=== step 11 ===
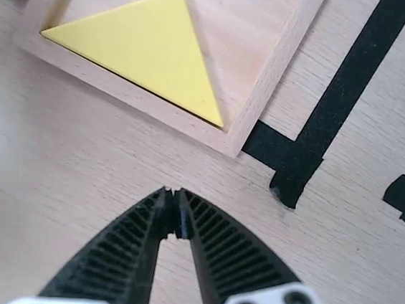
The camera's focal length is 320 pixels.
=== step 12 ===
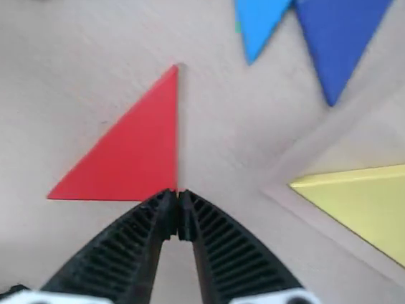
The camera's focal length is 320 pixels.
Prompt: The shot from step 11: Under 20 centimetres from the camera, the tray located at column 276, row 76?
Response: yes

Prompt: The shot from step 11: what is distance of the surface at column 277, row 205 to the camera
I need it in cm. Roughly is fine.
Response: 18

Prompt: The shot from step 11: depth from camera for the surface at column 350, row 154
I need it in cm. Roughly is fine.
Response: 18

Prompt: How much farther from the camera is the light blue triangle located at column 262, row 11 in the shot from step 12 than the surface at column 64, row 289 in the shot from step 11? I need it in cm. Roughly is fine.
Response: 5

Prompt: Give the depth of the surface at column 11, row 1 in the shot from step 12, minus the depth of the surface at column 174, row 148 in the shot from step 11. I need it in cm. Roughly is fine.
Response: -4

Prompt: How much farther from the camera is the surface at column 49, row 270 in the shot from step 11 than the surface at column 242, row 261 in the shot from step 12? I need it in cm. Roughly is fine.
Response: 9

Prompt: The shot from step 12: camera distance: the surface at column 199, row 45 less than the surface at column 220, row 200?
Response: yes

